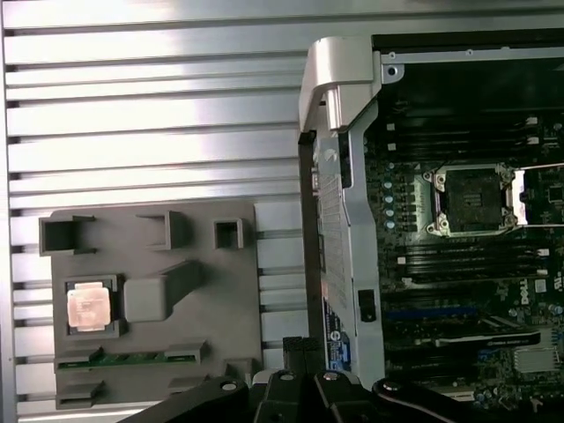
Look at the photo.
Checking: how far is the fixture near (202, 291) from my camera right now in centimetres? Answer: approximately 37.3 centimetres
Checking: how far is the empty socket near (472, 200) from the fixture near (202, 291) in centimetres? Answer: approximately 30.2 centimetres
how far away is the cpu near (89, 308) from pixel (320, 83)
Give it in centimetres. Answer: approximately 31.4 centimetres
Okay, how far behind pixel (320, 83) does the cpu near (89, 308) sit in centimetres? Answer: approximately 13.5 centimetres
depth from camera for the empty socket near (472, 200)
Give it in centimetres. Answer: approximately 36.5 centimetres
